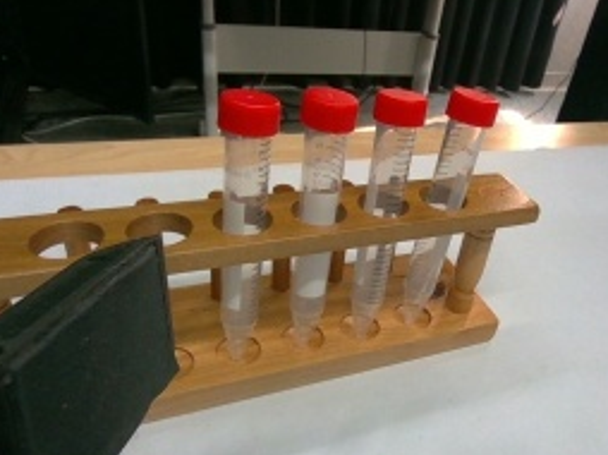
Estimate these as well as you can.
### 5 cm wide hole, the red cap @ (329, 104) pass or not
yes

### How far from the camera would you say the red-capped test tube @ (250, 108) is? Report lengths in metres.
0.172 m

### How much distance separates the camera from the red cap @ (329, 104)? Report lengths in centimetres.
18.6 cm

